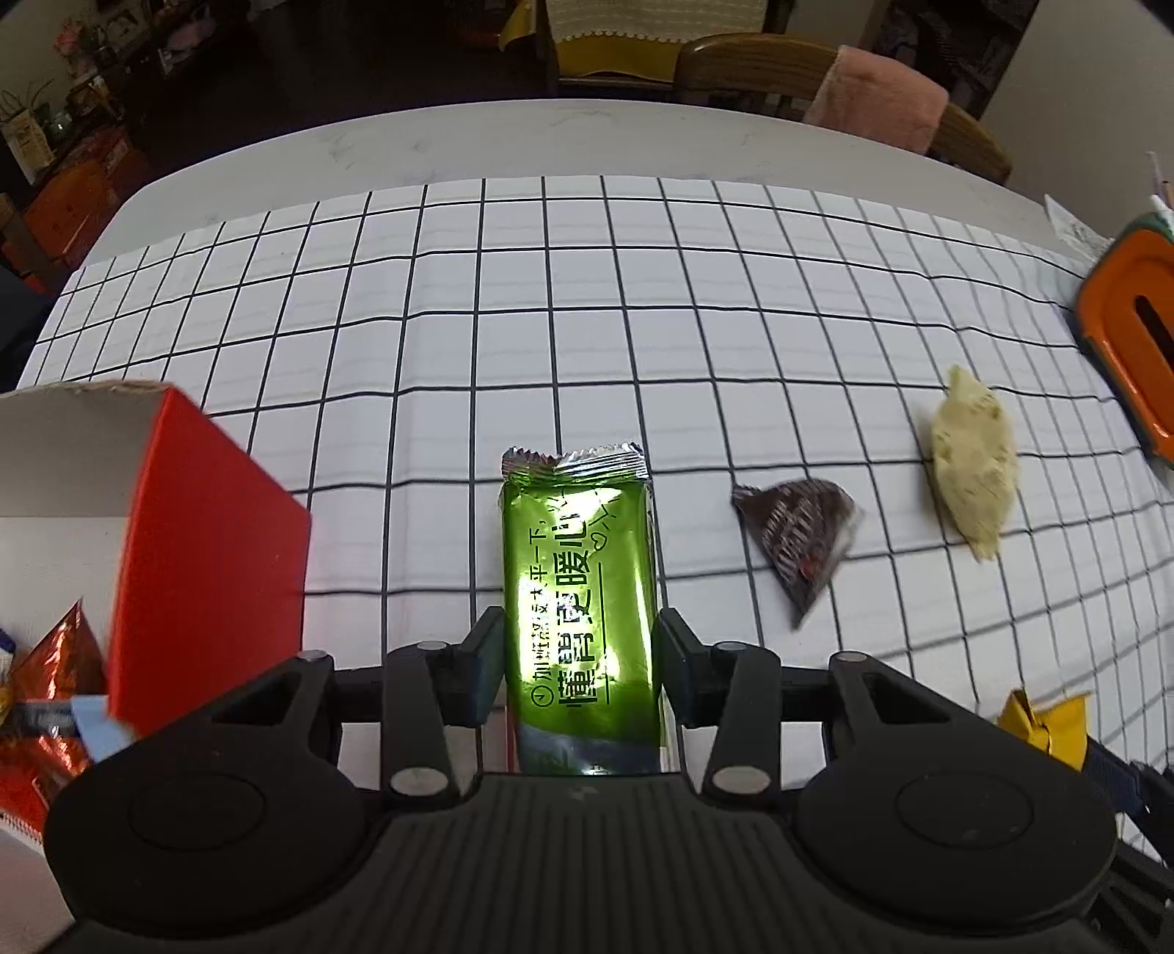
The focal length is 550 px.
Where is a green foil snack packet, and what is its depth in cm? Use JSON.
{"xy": [580, 580], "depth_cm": 14.0}
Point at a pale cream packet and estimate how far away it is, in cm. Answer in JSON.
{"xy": [973, 463], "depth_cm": 19.5}
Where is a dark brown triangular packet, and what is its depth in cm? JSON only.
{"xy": [797, 540], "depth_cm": 19.5}
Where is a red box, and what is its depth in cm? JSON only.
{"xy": [206, 566], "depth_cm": 13.3}
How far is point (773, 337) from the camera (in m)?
0.255
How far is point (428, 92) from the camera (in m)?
1.565
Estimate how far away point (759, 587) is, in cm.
20.5
